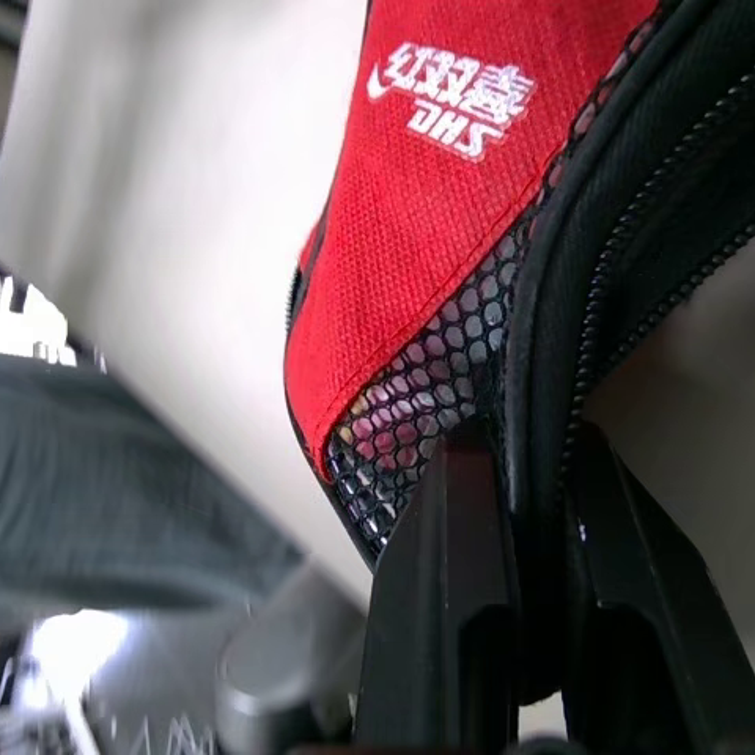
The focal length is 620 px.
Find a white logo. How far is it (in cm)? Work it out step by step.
Position in the image: (469, 101)
Edges: (425, 136), (464, 57)
Apparent size = √((464 - 425)² + (136 - 57)²) = 88 px
Real size ≈ 1.5 cm
Depth = focal length · real size / apparent size = 620 · 1.5 / 88 = 10.6 cm
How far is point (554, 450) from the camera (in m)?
0.072
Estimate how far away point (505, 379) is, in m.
0.079
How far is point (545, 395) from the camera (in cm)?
7.3
